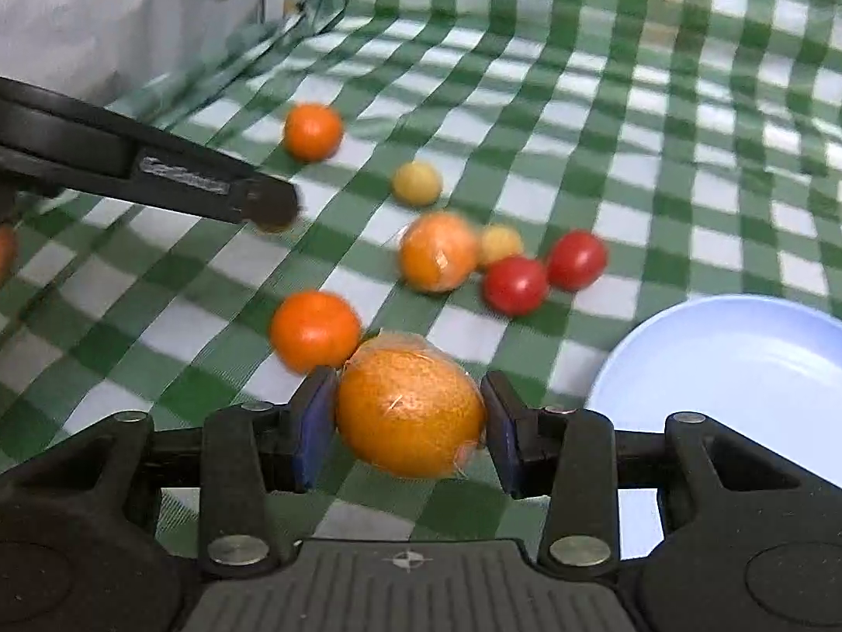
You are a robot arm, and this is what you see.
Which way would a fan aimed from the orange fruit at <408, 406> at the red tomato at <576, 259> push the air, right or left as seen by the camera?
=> right
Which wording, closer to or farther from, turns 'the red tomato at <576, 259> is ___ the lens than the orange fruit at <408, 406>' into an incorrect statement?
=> closer to
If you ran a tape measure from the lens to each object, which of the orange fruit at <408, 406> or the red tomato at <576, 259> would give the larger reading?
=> the red tomato
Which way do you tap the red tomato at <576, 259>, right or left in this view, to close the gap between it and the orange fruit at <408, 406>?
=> left
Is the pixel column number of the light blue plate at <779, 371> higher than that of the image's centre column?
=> yes
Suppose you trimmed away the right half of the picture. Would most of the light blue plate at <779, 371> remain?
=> no
